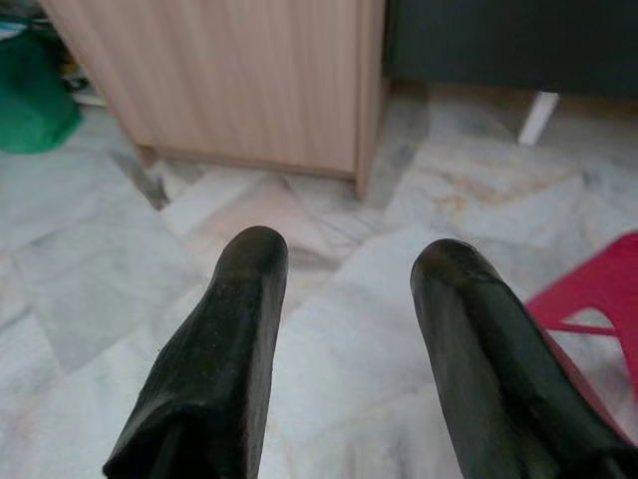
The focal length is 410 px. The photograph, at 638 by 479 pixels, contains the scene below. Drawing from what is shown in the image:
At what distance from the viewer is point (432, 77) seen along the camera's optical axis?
0.863 m

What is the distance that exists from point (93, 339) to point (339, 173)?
63.1cm

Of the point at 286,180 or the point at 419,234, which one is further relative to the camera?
the point at 286,180

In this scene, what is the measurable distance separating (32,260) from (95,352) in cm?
31.0

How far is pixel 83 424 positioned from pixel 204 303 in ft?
2.807

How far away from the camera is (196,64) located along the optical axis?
760 millimetres

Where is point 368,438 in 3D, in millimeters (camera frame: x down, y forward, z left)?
(340, 695, -80)

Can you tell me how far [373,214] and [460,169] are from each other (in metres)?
0.268

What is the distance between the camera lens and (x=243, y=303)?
68 mm

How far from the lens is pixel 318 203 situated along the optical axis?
98.9 centimetres

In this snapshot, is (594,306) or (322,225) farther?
(322,225)

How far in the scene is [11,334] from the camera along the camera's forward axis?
2.777 feet

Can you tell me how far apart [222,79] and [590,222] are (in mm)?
860

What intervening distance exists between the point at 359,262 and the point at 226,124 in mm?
417

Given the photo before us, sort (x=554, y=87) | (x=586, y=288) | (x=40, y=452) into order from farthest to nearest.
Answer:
(x=554, y=87) → (x=40, y=452) → (x=586, y=288)

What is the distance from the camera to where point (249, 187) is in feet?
3.365

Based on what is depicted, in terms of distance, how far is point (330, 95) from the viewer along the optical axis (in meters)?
0.750

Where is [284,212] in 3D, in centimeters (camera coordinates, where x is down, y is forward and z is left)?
(-6.9, 97.7, 9.0)

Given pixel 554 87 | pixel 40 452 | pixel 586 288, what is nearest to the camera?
pixel 586 288

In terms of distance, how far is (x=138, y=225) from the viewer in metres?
0.974

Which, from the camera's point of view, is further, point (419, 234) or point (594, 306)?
point (419, 234)

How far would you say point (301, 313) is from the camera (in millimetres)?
833

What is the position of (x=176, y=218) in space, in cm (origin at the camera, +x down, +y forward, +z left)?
(-5.5, 97.9, 35.1)
